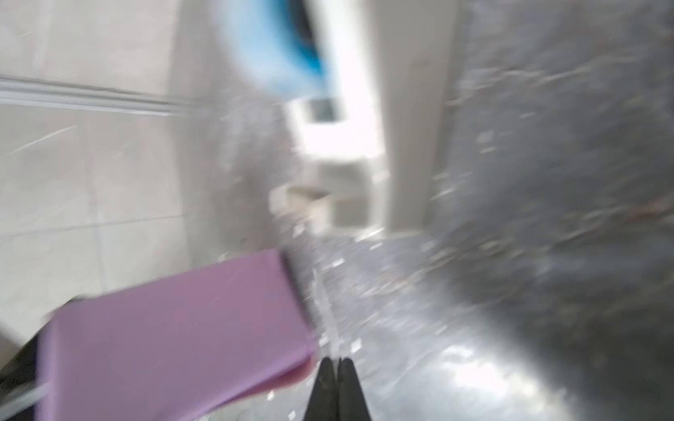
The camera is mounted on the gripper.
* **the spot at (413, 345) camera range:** 12 cm
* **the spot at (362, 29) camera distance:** 7 cm
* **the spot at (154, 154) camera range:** 74 cm
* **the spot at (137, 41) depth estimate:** 53 cm
